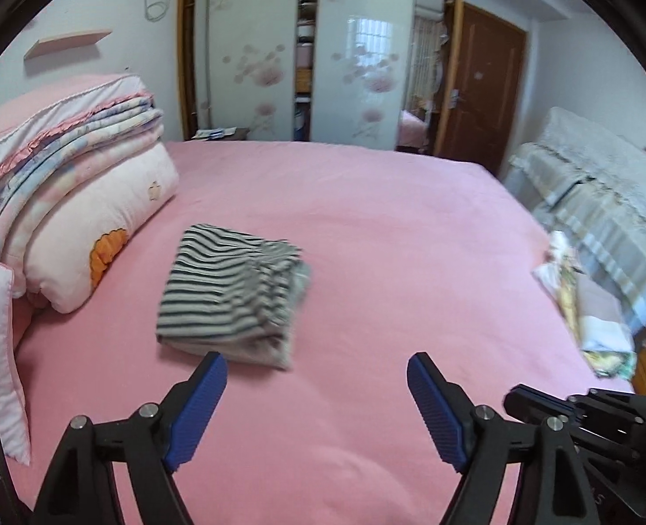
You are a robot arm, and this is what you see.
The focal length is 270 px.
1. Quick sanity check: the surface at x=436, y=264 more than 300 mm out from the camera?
yes
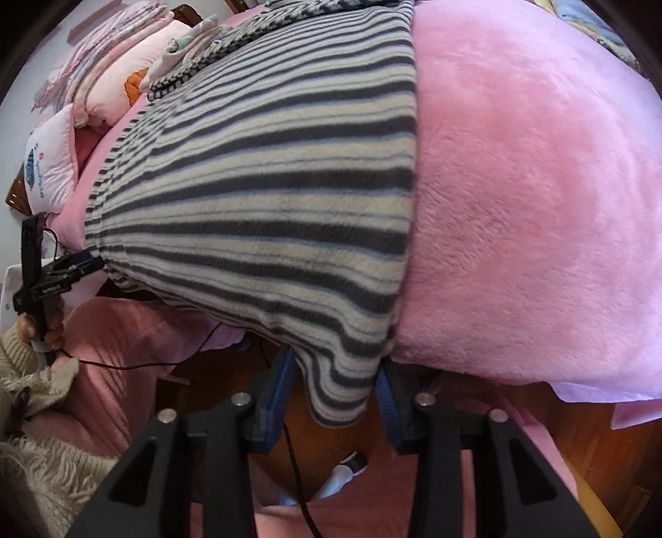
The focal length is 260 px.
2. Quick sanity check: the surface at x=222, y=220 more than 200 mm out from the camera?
no
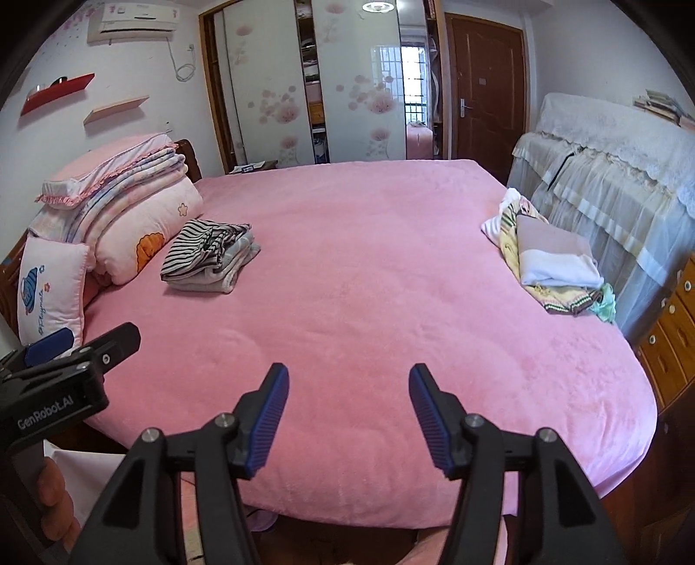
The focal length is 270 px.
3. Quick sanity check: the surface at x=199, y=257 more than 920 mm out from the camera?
no
